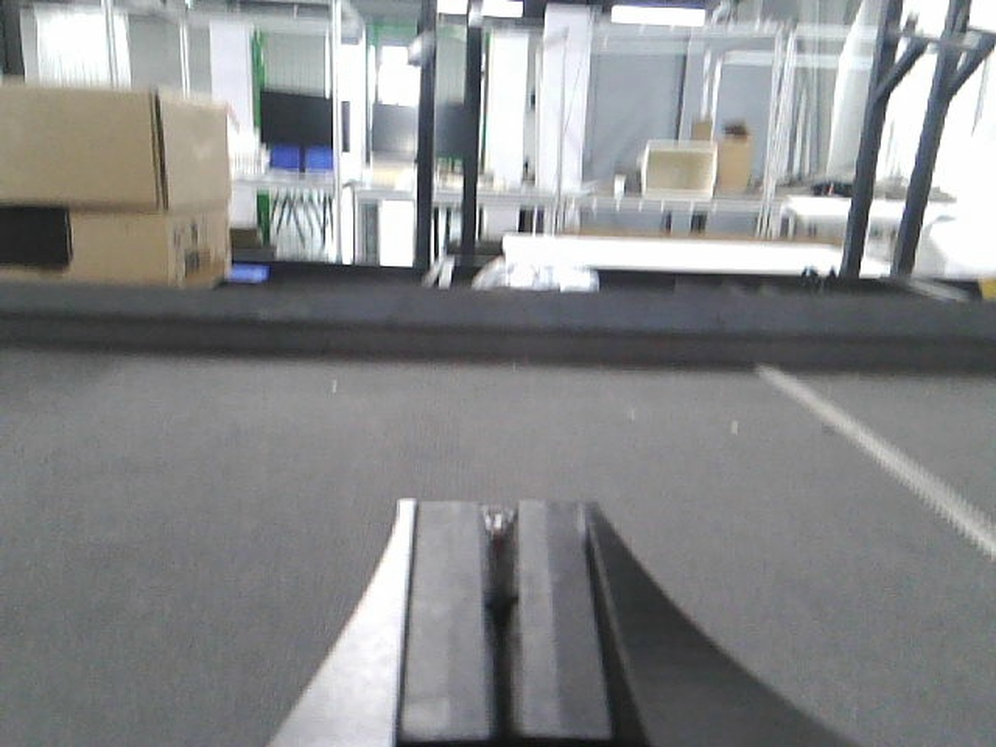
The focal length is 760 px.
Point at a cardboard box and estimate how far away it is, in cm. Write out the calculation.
Position in the image: (91, 148)
Endpoints: (111, 209), (118, 90)
Size in pixels = √((118 - 111)² + (209 - 90)²) = 119 px
Real size ≈ 13.1 cm
Distance = focal length × real size / size in pixels = 760 × 13.1 / 119 = 83.7 cm
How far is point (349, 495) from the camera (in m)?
0.548
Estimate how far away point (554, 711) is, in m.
0.078
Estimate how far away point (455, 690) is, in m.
0.080
